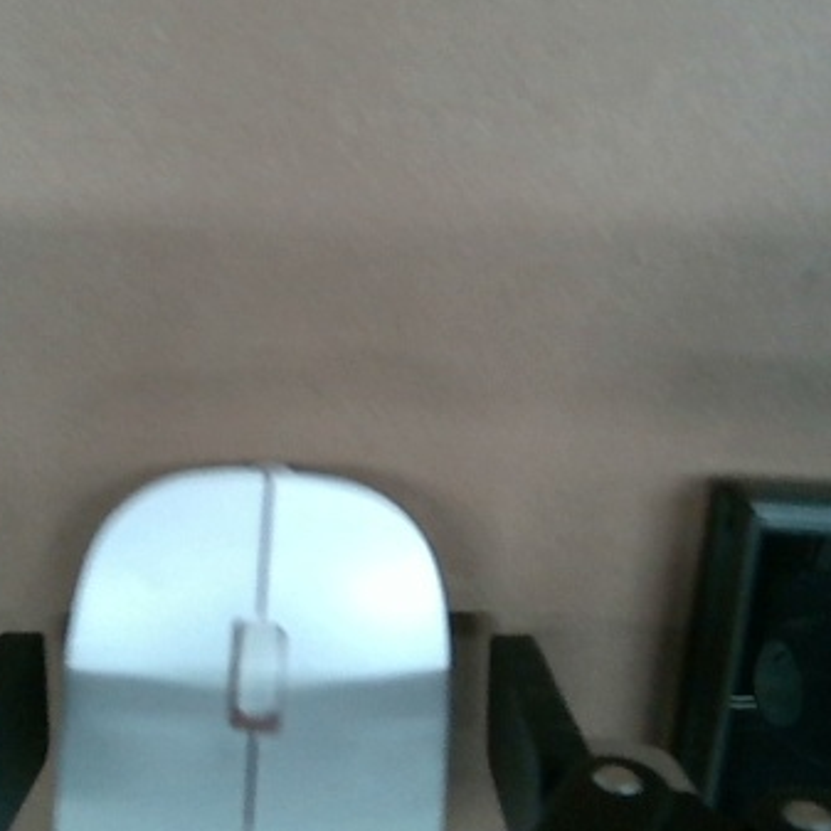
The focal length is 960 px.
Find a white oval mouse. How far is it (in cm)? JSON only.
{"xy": [255, 728], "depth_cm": 13.3}
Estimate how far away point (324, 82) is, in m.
0.141
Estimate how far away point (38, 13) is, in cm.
14.0
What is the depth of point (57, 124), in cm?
14.3
